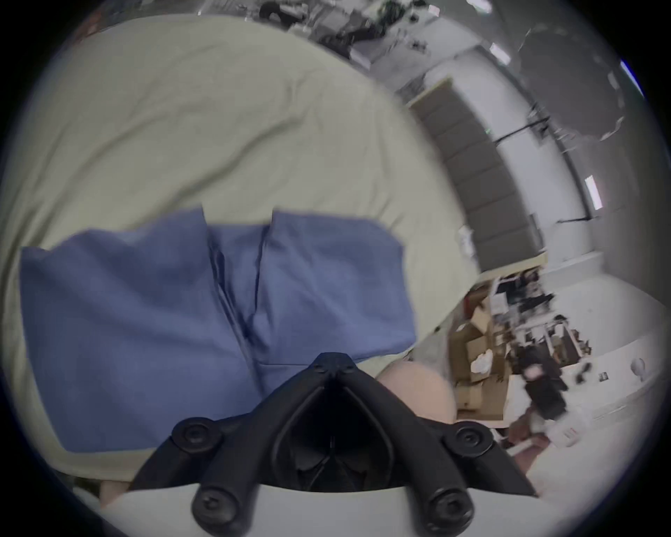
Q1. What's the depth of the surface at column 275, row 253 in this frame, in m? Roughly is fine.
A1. 0.19 m

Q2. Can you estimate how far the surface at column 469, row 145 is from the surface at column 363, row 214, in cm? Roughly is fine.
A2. 99 cm

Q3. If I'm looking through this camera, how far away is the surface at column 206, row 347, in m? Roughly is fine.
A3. 0.13 m

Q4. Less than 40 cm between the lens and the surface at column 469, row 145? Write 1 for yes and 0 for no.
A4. 0

